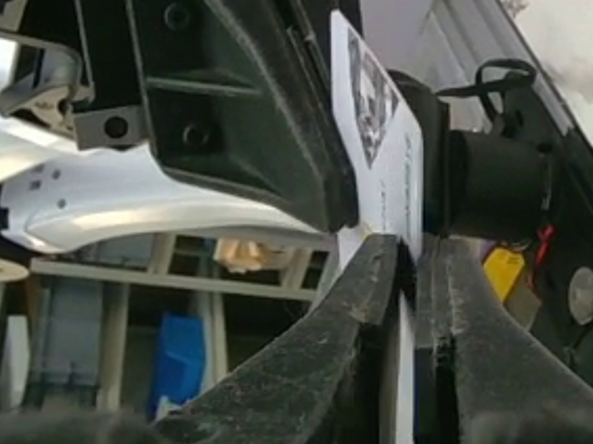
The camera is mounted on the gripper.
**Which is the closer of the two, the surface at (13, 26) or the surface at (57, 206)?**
The surface at (13, 26)

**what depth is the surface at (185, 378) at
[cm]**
Around 257.7 cm

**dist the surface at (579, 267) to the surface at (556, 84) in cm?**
Around 12.8 cm

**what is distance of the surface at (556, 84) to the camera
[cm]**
Around 54.5 cm

